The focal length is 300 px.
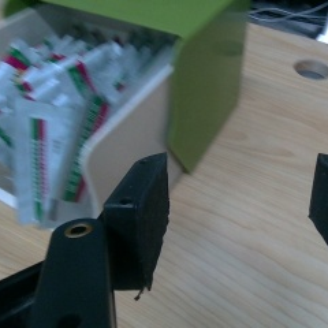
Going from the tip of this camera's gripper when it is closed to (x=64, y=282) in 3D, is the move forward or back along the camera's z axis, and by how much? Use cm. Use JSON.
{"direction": "back", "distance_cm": 5.4}

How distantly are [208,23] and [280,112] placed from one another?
164 millimetres

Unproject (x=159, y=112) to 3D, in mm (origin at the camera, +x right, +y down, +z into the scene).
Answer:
(-2, -31, 181)

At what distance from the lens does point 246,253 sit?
0.216m

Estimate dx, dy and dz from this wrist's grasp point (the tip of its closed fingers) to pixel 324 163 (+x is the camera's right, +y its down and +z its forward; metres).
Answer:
(0.023, -0.007, -0.023)

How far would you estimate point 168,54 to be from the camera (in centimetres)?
20.9

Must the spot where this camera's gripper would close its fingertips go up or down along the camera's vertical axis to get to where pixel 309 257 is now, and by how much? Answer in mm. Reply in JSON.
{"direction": "down", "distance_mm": 64}

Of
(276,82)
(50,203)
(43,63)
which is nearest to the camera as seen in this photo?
(50,203)

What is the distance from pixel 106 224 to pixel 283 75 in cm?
36.0

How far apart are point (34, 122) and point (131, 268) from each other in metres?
0.132

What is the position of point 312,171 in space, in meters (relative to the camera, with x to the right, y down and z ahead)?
(0.138, 0.007, 0.259)

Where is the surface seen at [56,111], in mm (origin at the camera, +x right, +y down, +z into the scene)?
(-59, -29, 177)

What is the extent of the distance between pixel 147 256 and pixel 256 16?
7.135 ft

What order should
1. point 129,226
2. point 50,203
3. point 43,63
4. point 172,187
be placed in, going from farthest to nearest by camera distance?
1. point 172,187
2. point 43,63
3. point 50,203
4. point 129,226

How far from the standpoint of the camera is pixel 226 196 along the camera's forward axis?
0.251 m

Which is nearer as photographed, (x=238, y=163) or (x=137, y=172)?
(x=137, y=172)

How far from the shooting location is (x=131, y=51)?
0.217 meters

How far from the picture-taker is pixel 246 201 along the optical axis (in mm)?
246

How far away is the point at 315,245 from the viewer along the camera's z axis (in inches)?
8.39

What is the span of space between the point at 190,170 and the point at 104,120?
10.0 cm

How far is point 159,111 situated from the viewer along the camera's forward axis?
18.0 cm

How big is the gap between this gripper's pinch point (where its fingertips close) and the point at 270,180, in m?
0.163

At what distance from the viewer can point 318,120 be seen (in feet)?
0.997

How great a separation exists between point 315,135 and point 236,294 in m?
0.184

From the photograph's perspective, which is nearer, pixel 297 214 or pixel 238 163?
pixel 297 214

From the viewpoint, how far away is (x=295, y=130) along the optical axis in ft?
0.972
